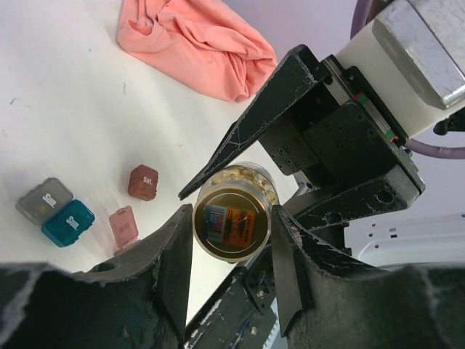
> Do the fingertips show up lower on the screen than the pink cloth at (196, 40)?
Yes.
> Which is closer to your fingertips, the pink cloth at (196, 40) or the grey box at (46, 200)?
The grey box.
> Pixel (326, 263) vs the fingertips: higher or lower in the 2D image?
Lower.
